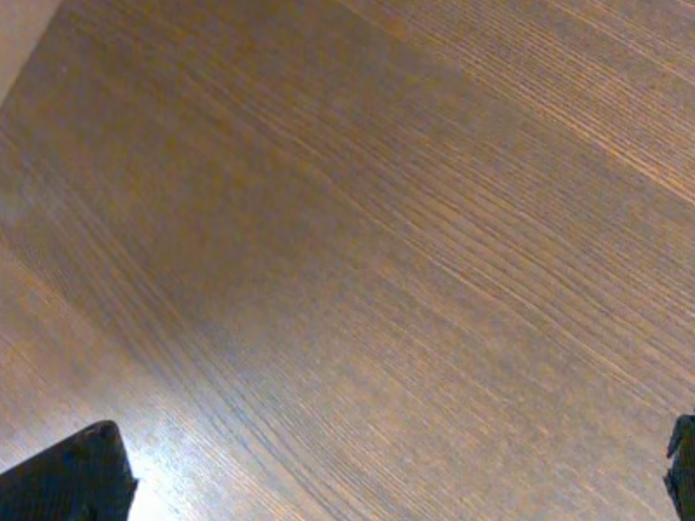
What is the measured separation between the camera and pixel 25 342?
44.3 cm

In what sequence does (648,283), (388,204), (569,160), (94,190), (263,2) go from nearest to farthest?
(648,283), (569,160), (388,204), (263,2), (94,190)

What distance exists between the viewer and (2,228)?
46.1 centimetres

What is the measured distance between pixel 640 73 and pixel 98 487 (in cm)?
33.2

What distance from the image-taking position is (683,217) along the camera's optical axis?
0.293 m

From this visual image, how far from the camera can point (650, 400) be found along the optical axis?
0.291 meters

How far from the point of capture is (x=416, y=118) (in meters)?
0.353

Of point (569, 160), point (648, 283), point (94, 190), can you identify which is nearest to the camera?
point (648, 283)

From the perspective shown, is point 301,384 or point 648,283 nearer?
point 648,283

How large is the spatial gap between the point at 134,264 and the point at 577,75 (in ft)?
1.055

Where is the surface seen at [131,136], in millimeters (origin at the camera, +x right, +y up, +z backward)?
(-156, 91, -428)

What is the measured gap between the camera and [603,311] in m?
0.304

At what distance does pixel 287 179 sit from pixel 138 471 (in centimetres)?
22.1

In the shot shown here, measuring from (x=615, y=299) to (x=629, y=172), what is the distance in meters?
0.073

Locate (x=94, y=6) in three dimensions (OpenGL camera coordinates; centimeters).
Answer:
(-19.4, 19.7, -45.3)

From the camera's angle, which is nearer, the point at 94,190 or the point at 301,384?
the point at 301,384

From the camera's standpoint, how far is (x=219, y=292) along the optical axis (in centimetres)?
39.0

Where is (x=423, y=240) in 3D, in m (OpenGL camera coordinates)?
(0.047, 0.012, -0.344)

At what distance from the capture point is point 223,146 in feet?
1.312

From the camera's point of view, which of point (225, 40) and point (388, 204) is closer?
point (388, 204)

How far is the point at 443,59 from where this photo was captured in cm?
35.0

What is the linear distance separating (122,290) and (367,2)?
10.32 inches

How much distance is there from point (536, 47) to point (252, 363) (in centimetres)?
26.7
